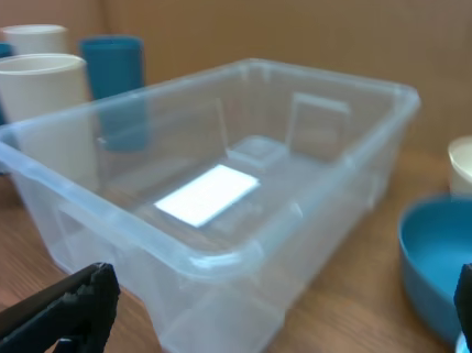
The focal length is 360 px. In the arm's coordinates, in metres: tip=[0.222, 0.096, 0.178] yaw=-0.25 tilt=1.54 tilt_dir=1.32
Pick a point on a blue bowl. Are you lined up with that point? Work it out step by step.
Blue bowl: pixel (459, 230)
Where the gripper would land if it went straight down: below the image
Gap right in the image ~ 0.193 m
Gap up in the image ~ 0.228 m
Image right, in the arm's axes = (cos(yaw), sin(yaw)) = (cos(-0.25), sin(-0.25)) = (0.969, -0.247)
Image up, in the arm's axes = (-sin(yaw), cos(yaw)) = (0.247, 0.969)
Move = gap right * image right + gap up * image up = 0.193 * (0.969, -0.247) + 0.228 * (0.247, 0.969) = (0.243, 0.173) m
Target = tip + move = (0.222, 0.096) + (0.243, 0.173) = (0.465, 0.269) m
Length of the move = sqrt(0.243**2 + 0.173**2) = 0.298 m
Lined up (within 0.02 m)? 0.298 >= 0.02, so no
